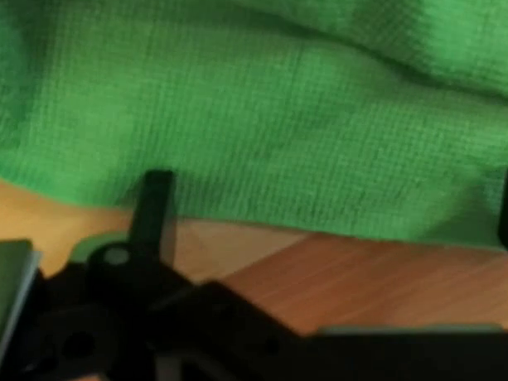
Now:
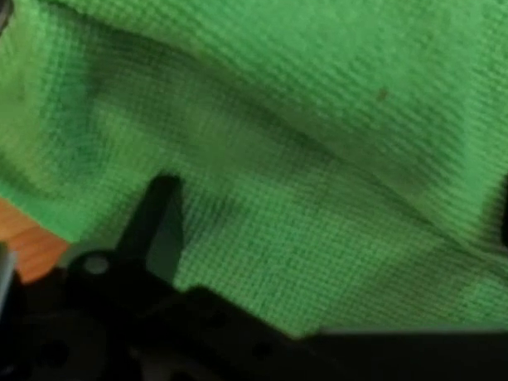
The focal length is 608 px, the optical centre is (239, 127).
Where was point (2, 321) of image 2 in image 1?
on the gripper
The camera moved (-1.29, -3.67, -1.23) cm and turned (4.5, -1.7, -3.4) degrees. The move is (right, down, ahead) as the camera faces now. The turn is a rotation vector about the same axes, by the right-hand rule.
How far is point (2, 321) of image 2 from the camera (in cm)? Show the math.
Match in image 1: it moves with the camera, so can't triangulate
Estimated depth ≈ 9.6 cm
